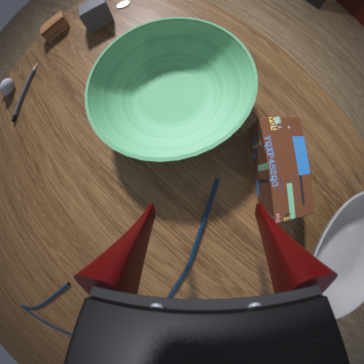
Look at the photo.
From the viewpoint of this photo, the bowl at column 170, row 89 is 17cm away.
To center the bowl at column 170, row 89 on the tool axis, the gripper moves 3cm left and 7cm up.
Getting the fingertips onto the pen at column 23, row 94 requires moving 28cm left, 11cm up and 11cm forward.
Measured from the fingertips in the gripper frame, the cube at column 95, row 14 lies 15cm left, 20cm up and 14cm forward.
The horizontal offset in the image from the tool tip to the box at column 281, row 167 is 6cm right.
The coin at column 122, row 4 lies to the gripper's left.
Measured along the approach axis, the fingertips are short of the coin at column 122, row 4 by 19cm.
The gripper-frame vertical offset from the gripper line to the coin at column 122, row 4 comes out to 23cm up.
